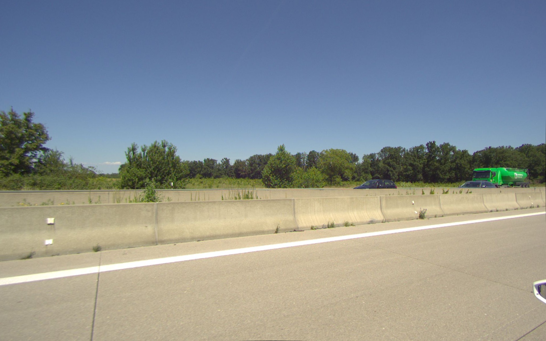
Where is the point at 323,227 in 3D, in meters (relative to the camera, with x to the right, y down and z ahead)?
(1.36, 1.49, 7.85)

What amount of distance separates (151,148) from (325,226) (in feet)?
81.4

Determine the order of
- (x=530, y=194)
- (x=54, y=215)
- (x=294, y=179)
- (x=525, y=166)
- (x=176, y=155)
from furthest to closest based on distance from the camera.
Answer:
(x=525, y=166) → (x=294, y=179) → (x=176, y=155) → (x=530, y=194) → (x=54, y=215)

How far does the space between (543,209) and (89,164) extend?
1438 inches

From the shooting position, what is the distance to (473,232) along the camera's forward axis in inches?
296

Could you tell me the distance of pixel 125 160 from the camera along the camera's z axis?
28.6 m

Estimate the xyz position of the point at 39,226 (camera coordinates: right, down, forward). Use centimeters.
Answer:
(-411, 90, 488)

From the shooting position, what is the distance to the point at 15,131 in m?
14.8

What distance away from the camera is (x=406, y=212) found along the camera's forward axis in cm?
995

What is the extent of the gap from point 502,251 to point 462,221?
13.0 ft

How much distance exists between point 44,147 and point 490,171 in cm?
5814

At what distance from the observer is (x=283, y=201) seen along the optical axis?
7.56 meters

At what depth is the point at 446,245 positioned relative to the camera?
19.6ft

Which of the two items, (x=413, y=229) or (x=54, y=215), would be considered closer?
(x=54, y=215)

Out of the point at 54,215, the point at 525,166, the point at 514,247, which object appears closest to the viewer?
the point at 54,215

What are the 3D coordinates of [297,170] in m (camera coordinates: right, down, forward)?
(3.09, -0.21, 38.53)

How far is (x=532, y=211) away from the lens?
12.5m

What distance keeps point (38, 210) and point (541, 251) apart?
968 cm

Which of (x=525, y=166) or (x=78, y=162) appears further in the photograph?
(x=525, y=166)

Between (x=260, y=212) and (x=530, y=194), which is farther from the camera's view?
(x=530, y=194)

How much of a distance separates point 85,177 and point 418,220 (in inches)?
1234

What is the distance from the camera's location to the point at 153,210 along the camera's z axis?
5886 millimetres

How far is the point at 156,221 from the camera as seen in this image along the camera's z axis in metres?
5.92
